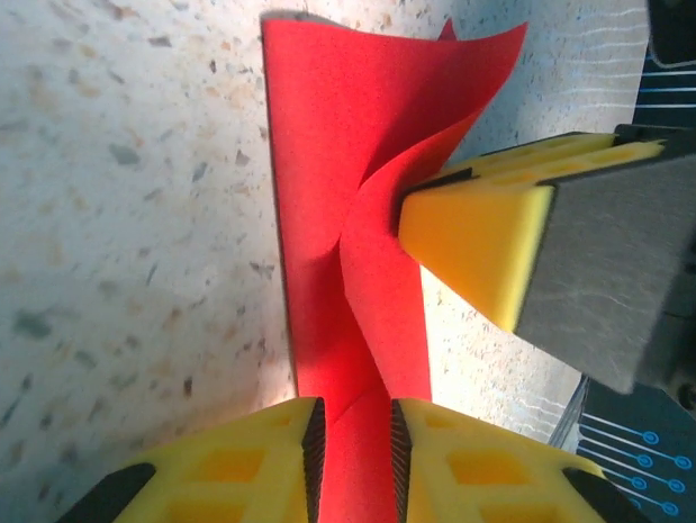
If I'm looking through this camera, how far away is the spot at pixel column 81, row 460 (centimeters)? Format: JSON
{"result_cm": 6.8}

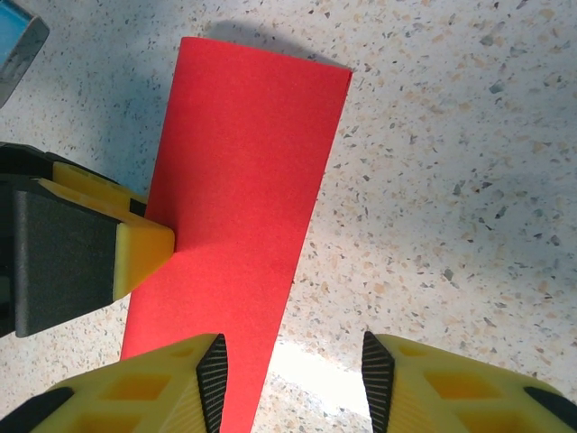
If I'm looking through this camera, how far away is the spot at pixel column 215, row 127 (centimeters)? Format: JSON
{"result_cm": 16.9}

